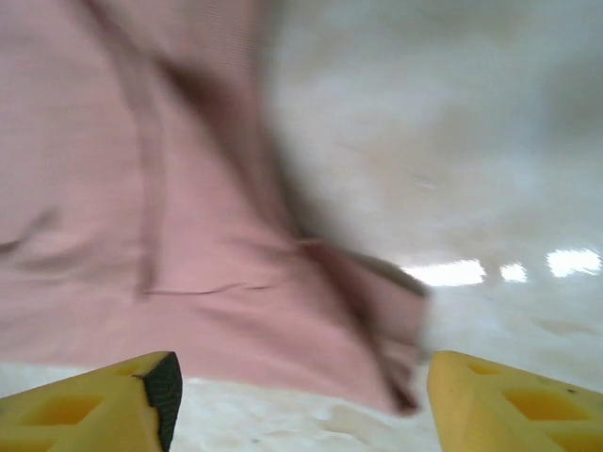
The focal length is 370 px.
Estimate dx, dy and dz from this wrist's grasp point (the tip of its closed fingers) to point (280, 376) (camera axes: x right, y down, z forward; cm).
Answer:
(-1.3, 5.2, 12.9)

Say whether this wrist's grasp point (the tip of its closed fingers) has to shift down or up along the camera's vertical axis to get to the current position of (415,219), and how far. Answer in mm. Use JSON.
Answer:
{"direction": "up", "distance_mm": 40}

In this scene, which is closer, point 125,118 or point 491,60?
point 491,60

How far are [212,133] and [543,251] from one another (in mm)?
147

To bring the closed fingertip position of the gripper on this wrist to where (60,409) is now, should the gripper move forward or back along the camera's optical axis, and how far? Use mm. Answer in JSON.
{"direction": "back", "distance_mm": 22}

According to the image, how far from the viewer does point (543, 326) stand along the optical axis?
0.15m

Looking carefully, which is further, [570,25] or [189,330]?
[189,330]

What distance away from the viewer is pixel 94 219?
0.23 metres

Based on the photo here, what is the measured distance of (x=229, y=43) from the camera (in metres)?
0.15

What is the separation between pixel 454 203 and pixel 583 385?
0.317 ft

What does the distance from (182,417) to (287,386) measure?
11.4cm

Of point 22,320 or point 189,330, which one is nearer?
point 189,330

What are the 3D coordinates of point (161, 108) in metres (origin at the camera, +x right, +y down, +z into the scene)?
(-0.068, -0.059, 0.178)

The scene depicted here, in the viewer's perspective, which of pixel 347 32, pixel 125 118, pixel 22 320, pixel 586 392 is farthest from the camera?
pixel 22 320

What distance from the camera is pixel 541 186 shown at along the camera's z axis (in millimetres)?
131

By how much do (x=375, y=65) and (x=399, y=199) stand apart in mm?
52

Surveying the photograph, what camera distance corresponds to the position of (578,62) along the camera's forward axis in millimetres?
114

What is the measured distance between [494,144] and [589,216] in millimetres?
42

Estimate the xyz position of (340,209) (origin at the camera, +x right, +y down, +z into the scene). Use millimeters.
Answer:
(17, -9, 164)

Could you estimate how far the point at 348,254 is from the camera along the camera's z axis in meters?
0.17

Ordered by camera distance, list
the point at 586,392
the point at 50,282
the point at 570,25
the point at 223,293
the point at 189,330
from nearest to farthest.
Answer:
1. the point at 586,392
2. the point at 570,25
3. the point at 223,293
4. the point at 189,330
5. the point at 50,282

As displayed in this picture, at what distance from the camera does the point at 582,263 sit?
0.14 m

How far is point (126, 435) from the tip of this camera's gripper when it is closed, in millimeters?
42

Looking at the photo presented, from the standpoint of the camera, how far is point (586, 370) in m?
0.15

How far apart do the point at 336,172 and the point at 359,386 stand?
11.9 centimetres

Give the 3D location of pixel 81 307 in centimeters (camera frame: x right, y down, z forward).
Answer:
(-16.5, 5.8, 27.5)

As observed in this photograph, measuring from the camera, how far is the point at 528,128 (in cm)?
12.6
